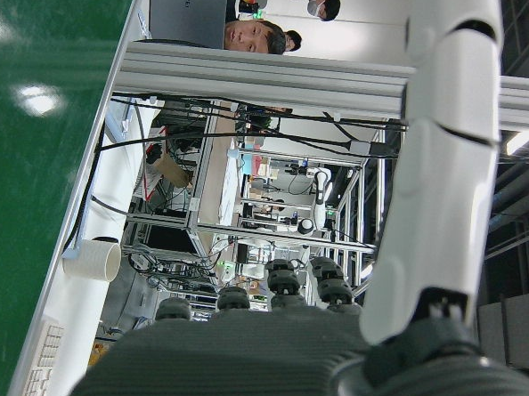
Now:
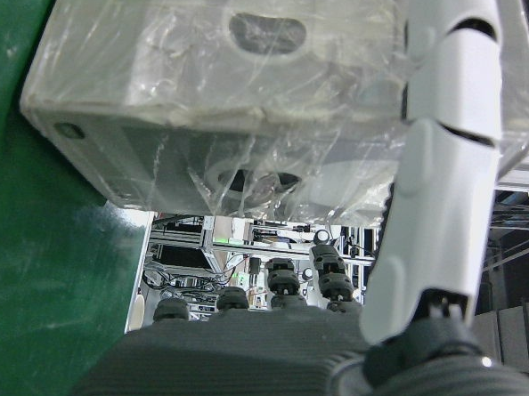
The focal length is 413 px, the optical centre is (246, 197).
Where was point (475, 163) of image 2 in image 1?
moved
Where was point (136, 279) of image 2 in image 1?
[90, 147]
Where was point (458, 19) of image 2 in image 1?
moved
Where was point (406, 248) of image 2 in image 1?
on the gripper
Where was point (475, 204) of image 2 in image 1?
on the gripper
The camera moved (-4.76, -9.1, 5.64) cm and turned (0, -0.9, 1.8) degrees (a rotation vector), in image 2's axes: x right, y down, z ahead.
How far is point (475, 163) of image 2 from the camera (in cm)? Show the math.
In image 1: it moved, so can't triangulate
Depth ≈ 7.7 cm
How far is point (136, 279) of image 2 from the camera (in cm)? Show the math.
In image 1: (90, 147)
Lens distortion: small
Corrected for the turn = (90, 147) rotated by (0, 0.9, -1.8) degrees = (96, 152)
Shift in y = 152 - 279 = -127 px
Pixels from centre = 152 - 197 = -45 px
Depth = (focal length × move down - pixels from centre × move ahead) / shift = (413 × (-9.1) - (-45) × 5.64) / (-127) = (-3758.3 - (-253.8)) / (-127) = -3504.5 / (-127) = 27.6 cm
